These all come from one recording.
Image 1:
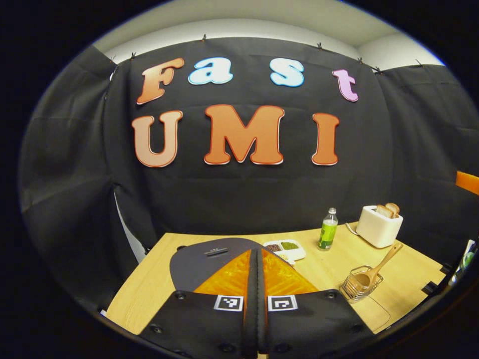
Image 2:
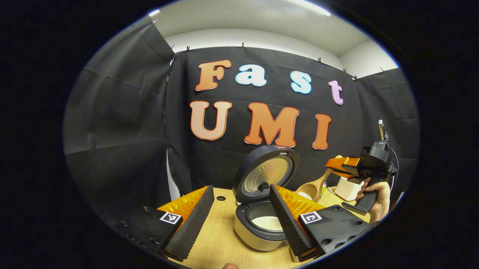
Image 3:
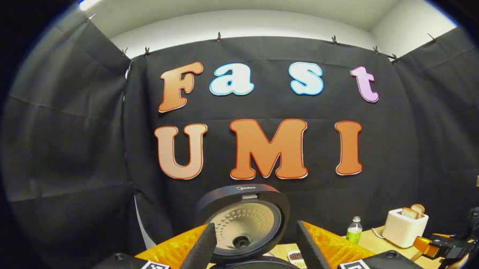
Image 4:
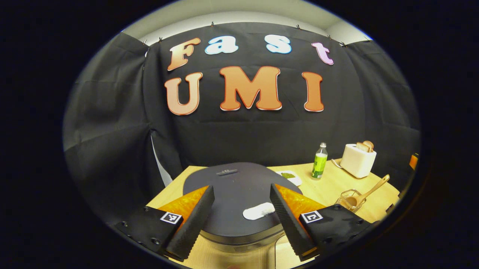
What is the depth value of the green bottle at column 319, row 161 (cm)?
Roughly 45.6 centimeters.
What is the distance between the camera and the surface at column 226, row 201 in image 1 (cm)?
Roughly 76.5 centimeters.
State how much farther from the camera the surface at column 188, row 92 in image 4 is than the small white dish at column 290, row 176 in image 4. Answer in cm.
Roughly 15.0 centimeters.
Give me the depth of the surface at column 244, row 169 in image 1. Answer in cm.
Roughly 72.7 centimeters.
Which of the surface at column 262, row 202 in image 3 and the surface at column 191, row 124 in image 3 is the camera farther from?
The surface at column 191, row 124 in image 3.
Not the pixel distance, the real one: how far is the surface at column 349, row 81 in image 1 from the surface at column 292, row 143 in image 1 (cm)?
Roughly 64.0 centimeters.
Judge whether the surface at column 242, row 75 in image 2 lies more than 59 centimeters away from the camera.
Yes.
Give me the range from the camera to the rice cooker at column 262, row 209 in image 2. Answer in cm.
Roughly 36.7 centimeters.
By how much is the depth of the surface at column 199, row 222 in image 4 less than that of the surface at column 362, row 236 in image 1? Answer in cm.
46.9 centimeters.
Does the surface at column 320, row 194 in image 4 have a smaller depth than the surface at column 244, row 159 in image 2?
No.
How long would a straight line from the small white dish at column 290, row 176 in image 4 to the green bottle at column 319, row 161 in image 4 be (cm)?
Roughly 17.0 centimeters.
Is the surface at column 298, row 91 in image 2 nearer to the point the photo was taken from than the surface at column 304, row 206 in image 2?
No.
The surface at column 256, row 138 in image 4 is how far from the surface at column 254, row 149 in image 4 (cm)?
Roughly 8.6 centimeters.
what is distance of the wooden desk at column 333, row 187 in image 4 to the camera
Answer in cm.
Roughly 37.5 centimeters.
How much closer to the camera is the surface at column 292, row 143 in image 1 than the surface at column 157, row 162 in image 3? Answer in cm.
19.4 centimeters.
